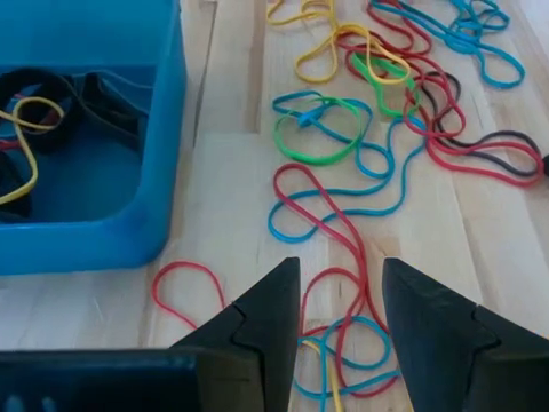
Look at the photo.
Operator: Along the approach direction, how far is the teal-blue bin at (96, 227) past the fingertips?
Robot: 3.8 cm.
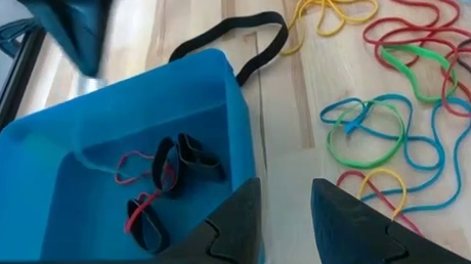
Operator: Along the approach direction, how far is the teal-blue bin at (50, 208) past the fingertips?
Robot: 20.6 cm.
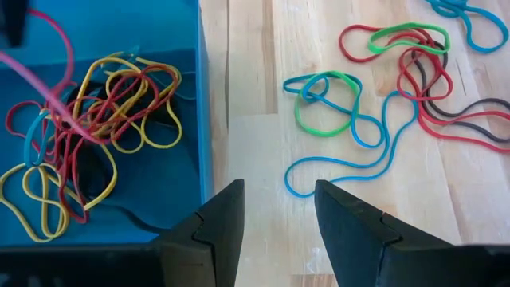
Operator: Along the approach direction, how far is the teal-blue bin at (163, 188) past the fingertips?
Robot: 8.6 cm.
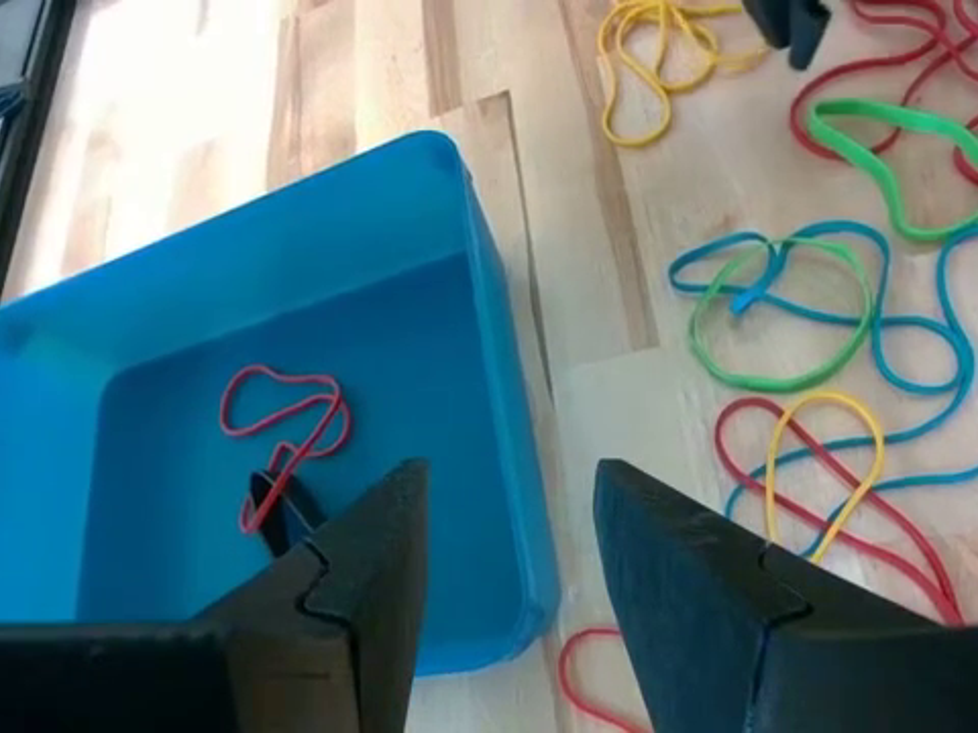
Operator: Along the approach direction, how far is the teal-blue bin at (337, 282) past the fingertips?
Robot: 21.0 cm.
